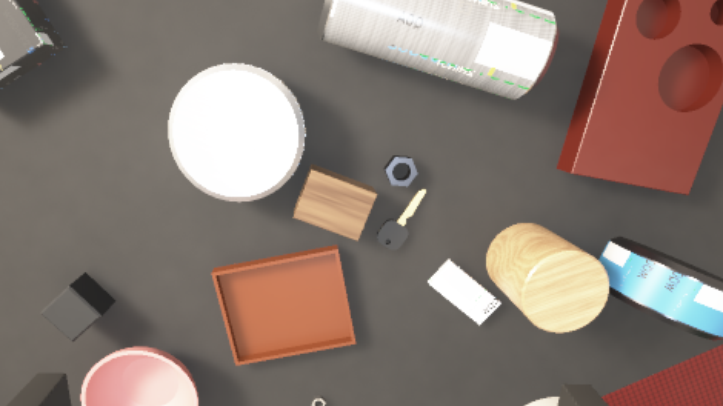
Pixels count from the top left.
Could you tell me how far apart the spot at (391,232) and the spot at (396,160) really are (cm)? 5.3 cm
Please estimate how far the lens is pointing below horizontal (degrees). 77 deg
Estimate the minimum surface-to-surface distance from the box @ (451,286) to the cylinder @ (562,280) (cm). 0.8 cm
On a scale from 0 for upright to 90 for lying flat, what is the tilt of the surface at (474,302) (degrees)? 90 deg
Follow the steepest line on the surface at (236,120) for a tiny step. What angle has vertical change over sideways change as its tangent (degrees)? 0 deg
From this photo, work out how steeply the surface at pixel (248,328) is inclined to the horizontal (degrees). 0 deg
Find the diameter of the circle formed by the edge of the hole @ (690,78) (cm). 4.1 cm
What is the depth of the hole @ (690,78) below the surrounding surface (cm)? 1.3 cm
